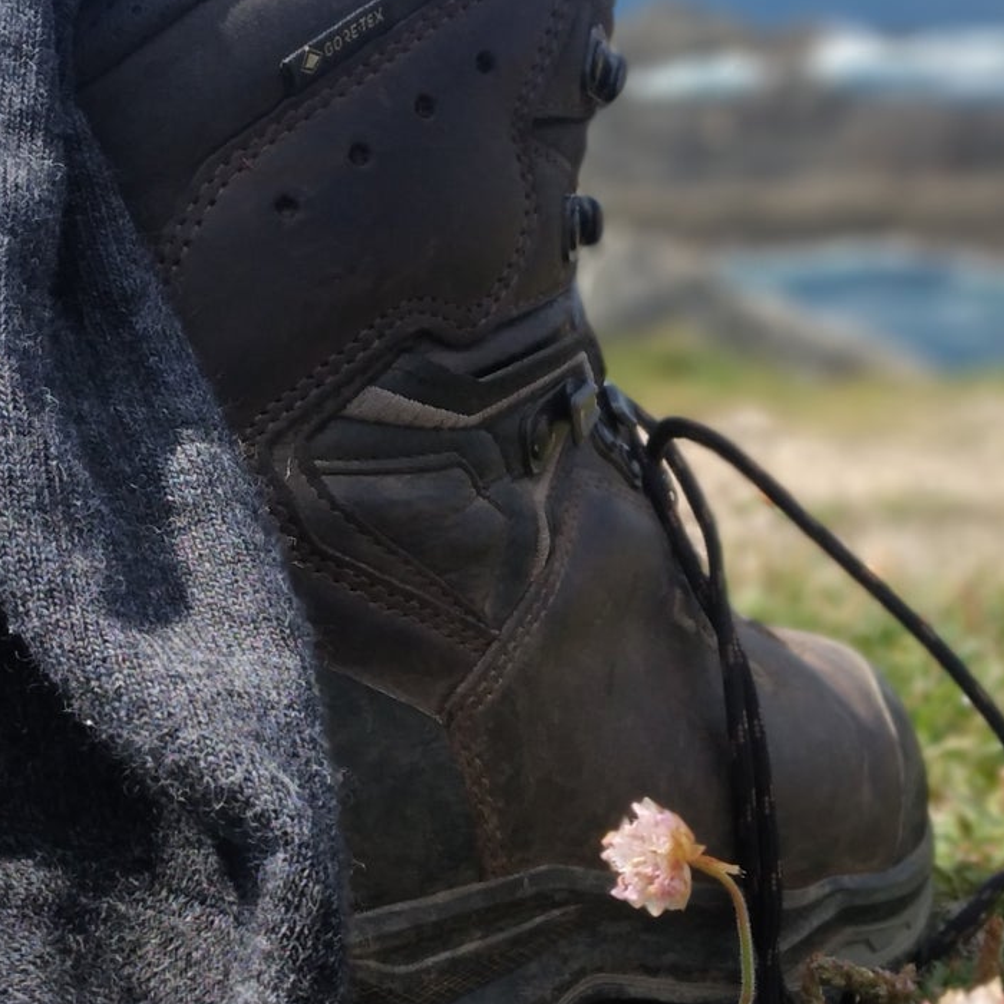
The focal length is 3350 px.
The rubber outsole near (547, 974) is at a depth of 57.8 cm.
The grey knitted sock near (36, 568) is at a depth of 53.2 cm.
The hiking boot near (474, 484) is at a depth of 57.6 cm.
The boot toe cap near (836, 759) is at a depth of 61.6 cm.
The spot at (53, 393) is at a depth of 54.9 cm.
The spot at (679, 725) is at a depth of 59.9 cm.
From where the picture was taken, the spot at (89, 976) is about 53.3 cm away.
